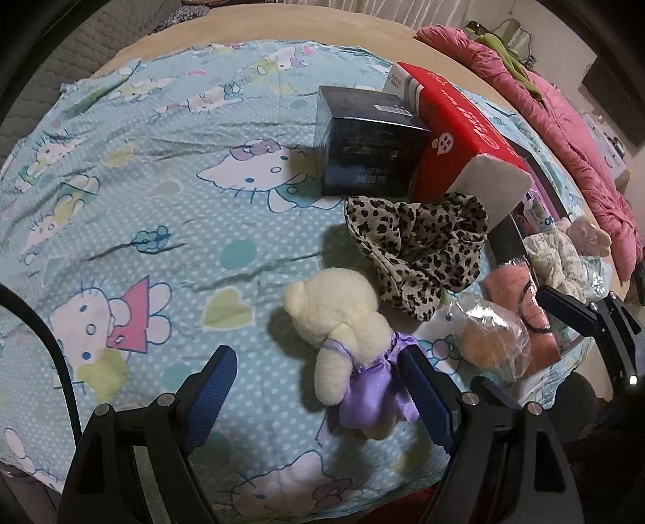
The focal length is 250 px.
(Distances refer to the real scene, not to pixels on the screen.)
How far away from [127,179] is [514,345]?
322mm

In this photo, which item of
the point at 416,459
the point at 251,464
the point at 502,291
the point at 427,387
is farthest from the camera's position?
the point at 502,291

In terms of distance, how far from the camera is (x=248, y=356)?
126 mm

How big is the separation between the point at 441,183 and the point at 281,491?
0.219 meters

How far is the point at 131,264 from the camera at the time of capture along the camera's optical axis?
0.417 feet

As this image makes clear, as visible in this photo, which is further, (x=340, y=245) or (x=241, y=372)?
(x=340, y=245)

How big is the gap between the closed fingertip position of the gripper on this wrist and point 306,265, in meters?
0.051

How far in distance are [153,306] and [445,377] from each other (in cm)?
15.5

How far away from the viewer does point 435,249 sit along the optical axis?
0.497 ft

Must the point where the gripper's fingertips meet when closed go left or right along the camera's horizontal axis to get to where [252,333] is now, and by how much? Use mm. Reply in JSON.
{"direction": "left", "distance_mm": 37}

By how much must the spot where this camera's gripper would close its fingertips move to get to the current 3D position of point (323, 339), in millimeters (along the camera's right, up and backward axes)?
(2, 8, 16)

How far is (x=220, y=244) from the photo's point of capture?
145 mm

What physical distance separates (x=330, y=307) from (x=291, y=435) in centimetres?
7.2

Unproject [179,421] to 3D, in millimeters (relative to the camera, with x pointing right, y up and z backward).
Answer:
(-45, -45, -60)

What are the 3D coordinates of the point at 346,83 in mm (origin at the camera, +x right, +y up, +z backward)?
(38, 288, -272)

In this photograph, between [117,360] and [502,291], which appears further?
[502,291]

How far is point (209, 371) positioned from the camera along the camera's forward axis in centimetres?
8.7

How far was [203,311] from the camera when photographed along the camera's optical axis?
12.9 cm

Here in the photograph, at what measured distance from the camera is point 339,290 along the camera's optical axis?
0.392 feet

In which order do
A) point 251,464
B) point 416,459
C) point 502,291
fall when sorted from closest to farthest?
point 251,464 → point 416,459 → point 502,291

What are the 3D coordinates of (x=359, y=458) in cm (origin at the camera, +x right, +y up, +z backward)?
(2.3, -10.5, -11.8)

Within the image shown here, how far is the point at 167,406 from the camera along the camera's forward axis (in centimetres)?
6.4

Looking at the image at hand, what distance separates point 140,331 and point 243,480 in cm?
10.4

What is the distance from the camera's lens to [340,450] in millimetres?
117

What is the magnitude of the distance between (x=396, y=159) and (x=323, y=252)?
0.090 metres

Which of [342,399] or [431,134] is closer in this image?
[342,399]

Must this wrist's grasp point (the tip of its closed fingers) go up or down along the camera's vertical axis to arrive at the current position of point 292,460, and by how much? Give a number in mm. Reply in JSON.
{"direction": "down", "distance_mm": 62}
